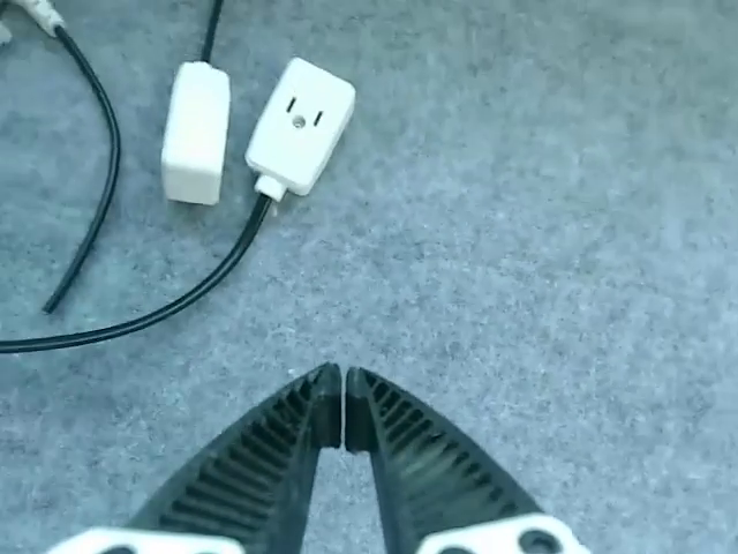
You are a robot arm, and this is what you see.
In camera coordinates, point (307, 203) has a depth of 8.7in.
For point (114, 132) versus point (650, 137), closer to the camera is point (114, 132).
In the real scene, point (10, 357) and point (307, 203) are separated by 4.9in, point to point.
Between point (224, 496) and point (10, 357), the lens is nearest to point (224, 496).
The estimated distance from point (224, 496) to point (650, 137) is 10.0in.
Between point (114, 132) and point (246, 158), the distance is 2.2in.
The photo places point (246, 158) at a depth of 8.1in.
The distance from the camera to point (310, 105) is 8.1in.
